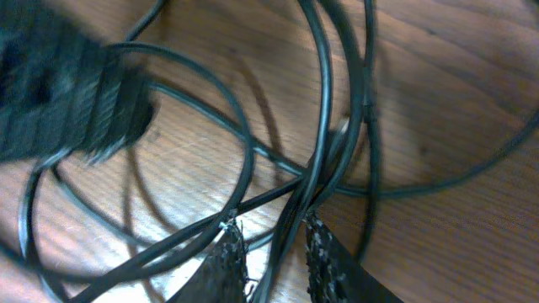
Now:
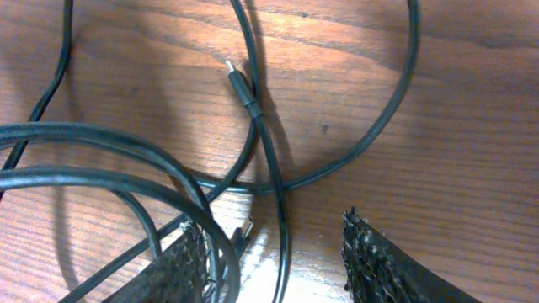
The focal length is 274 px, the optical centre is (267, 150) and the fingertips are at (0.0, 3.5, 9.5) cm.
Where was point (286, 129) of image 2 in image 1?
[385, 140]
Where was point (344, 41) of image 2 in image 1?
[467, 70]
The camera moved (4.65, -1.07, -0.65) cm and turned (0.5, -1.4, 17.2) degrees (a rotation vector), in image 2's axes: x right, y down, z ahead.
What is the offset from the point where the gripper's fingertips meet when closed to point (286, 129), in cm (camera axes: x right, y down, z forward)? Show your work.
Match in image 1: (385, 140)
Lens distortion: small
With the camera's turn undone = (385, 140) rotated by (-0.5, 1.4, -17.2) degrees = (385, 106)
Parallax in x = 385 - 286 = 99 px
Pixels from centre = 385 - 267 = 118 px
Depth = (focal length * move right - pixels from centre * move ahead) / parallax = (274 * 4.65 - 118 * (-0.65)) / 99 = (1274.1 - (-76.7)) / 99 = 1350.8 / 99 = 13.6 cm
Right of the camera = (x - centre x) * depth / focal length = (286 - 267) * 13.6 / 274 = 0.9 cm
Down from the camera = (y - centre y) * depth / focal length = (129 - 150) * 13.6 / 274 = -1.0 cm
From the fingertips = (right, down, depth) - fingertips = (0.9, -1.0, 13.6) - (0.0, 3.5, 9.5) = (0.9, -4.5, 4.1) cm
Is that point where the fingertips would close? no
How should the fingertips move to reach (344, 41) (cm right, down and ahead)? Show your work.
Match in image 1: (467, 70)
Lens distortion: small
With the camera's turn undone = (467, 70) rotated by (-0.5, 1.4, -17.2) degrees = (444, 14)
Parallax in x = 444 - 344 = 100 px
Pixels from centre = 444 - 267 = 177 px
Depth = (focal length * move right - pixels from centre * move ahead) / parallax = (274 * 4.65 - 177 * (-0.65)) / 100 = (1274.1 - (-115.05)) / 100 = 1389.15 / 100 = 13.9 cm
Right of the camera = (x - centre x) * depth / focal length = (344 - 267) * 13.9 / 274 = 3.9 cm
Down from the camera = (y - centre y) * depth / focal length = (41 - 150) * 13.9 / 274 = -5.5 cm
From the fingertips = (right, down, depth) - fingertips = (3.9, -5.5, 13.9) - (0.0, 3.5, 9.5) = (3.9, -9.0, 4.4) cm
Is that point where the fingertips would close? no
